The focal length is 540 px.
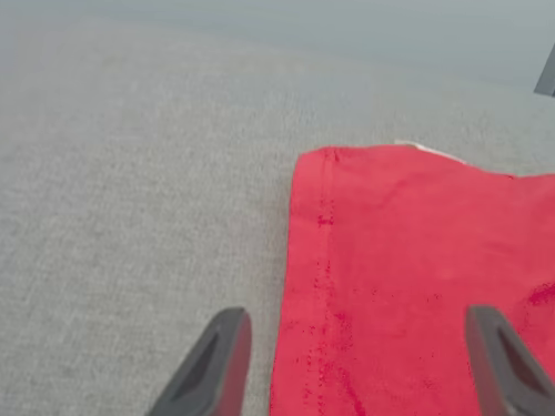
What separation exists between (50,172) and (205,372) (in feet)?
0.638

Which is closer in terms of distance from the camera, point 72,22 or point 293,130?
point 293,130

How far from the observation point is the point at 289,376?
0.174m

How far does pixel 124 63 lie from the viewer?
353 mm

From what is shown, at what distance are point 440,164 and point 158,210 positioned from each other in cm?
12.8

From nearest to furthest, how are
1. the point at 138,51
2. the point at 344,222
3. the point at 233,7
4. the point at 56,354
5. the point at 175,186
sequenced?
the point at 56,354 < the point at 344,222 < the point at 175,186 < the point at 138,51 < the point at 233,7

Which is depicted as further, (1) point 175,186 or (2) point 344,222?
(1) point 175,186

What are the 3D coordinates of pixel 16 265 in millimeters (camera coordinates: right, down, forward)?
(-94, 22, 212)

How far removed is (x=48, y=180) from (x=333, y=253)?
0.129 m

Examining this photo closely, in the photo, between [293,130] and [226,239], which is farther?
[293,130]

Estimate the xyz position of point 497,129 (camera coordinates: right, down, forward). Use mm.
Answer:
(139, -51, 333)

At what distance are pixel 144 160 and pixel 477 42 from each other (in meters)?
0.551

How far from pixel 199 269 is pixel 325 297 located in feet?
0.170

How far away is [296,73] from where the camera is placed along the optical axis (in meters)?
0.366

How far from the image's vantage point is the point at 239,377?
0.092 m

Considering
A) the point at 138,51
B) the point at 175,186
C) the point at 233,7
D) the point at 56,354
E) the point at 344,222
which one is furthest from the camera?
the point at 233,7

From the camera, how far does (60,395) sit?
170mm

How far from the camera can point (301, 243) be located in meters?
0.213

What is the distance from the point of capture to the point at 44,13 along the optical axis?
407 millimetres

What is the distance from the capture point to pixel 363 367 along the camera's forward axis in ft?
0.576

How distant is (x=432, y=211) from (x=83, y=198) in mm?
147

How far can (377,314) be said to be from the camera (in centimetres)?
19.2

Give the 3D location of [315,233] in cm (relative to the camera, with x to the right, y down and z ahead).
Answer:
(1.6, 1.0, 21.7)
